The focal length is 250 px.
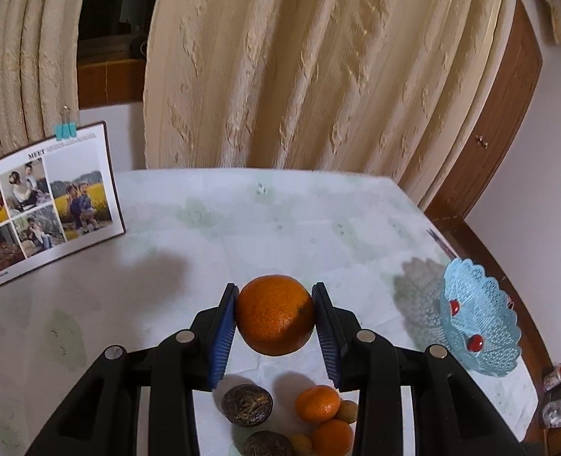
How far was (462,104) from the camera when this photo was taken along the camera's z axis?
0.66m

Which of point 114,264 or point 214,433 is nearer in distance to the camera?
point 214,433

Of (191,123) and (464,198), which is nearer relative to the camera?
(191,123)

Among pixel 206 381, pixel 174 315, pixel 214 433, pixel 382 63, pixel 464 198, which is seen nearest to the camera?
pixel 206 381

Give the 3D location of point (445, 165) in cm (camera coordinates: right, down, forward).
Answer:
(71.9, -27.0, 87.1)

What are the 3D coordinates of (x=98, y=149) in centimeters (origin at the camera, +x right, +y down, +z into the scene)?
(-20.0, -8.6, 20.6)

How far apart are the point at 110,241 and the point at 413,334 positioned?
409 mm

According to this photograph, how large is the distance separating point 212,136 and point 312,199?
0.29 m

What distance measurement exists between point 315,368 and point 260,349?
15.3 centimetres

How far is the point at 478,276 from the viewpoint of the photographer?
1.084 feet

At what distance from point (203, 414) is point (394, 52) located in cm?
90.6

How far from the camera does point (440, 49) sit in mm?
523

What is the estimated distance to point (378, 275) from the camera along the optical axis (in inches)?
13.12

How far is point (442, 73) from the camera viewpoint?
0.57 meters

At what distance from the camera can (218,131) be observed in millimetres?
513

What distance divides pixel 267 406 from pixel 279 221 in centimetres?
25.2

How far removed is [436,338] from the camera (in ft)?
0.89

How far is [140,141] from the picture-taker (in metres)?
0.55

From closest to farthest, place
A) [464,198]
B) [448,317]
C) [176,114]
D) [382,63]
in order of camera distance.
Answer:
1. [448,317]
2. [176,114]
3. [382,63]
4. [464,198]

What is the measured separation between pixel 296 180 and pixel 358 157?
48.2cm

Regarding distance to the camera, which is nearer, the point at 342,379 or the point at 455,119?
the point at 342,379

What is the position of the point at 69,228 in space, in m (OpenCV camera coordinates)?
(-0.247, 0.001, 0.209)

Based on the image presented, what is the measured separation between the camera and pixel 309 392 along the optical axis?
0.17 meters
